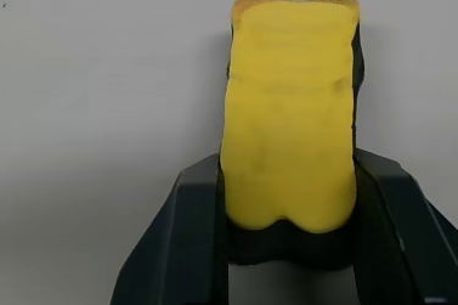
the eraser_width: 2.5 cm
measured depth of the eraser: 9.0 cm
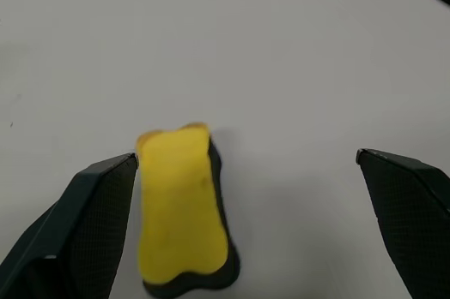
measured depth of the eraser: 13.3 cm
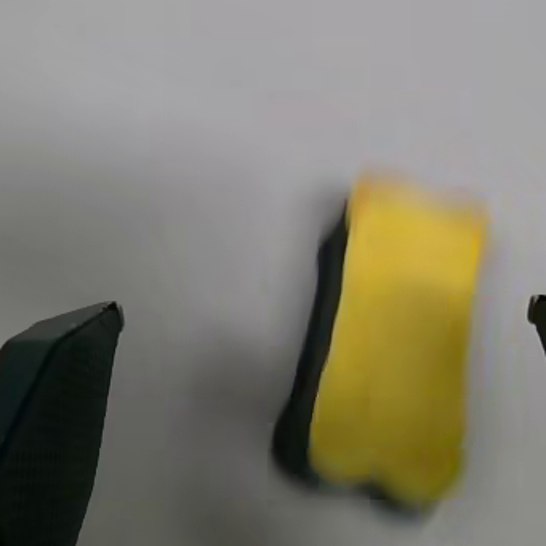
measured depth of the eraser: 14.6 cm
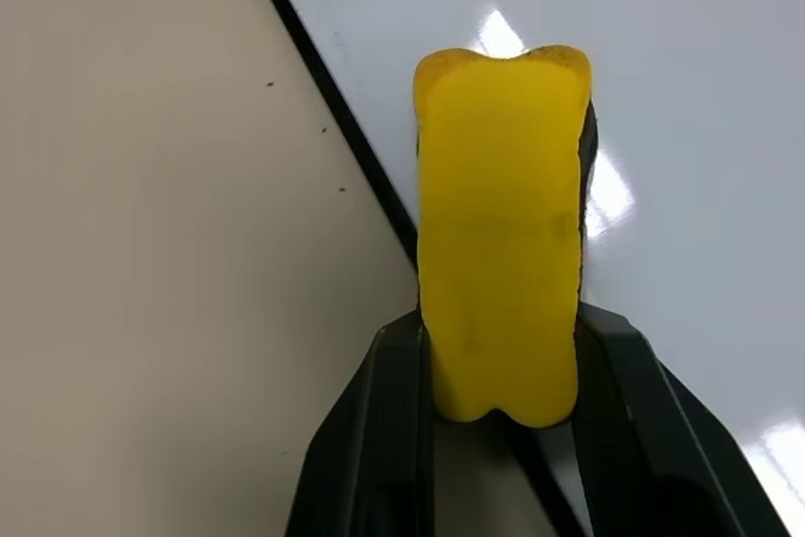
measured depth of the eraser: 8.6 cm
